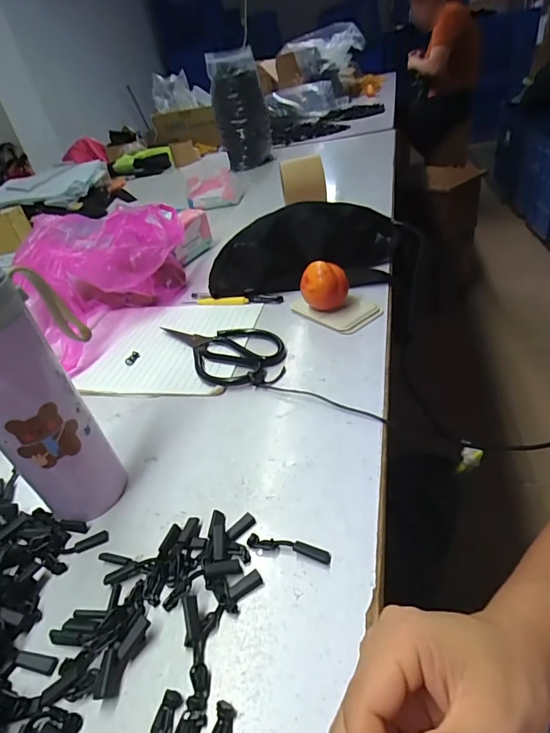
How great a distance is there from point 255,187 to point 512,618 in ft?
3.837

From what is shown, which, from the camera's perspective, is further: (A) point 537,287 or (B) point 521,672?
(A) point 537,287

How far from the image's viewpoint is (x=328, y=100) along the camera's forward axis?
1915mm

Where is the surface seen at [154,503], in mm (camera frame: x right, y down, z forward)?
(-98, 112, 343)

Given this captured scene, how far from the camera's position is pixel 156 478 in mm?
365

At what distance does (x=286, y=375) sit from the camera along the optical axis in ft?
1.457

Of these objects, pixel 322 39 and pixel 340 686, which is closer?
pixel 340 686

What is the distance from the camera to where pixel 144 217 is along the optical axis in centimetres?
59.9

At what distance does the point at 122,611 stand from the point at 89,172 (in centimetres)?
133.0

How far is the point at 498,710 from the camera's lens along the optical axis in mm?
159

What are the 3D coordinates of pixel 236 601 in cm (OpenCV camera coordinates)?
(-2.5, 15.0, 26.8)

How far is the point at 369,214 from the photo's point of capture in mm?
596

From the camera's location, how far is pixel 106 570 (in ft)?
0.989

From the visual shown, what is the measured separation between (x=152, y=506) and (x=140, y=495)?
0.019 meters

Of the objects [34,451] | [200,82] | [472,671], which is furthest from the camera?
[200,82]

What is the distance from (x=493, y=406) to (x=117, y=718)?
1.544 metres

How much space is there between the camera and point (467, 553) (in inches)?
43.64

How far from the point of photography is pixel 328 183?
1271 mm

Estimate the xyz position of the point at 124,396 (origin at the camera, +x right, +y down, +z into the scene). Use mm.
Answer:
(-166, 33, 465)

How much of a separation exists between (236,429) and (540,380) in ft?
4.990

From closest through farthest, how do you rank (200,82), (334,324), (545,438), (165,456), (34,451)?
(34,451), (165,456), (334,324), (545,438), (200,82)

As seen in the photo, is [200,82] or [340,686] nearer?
[340,686]

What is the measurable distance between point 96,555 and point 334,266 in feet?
1.234
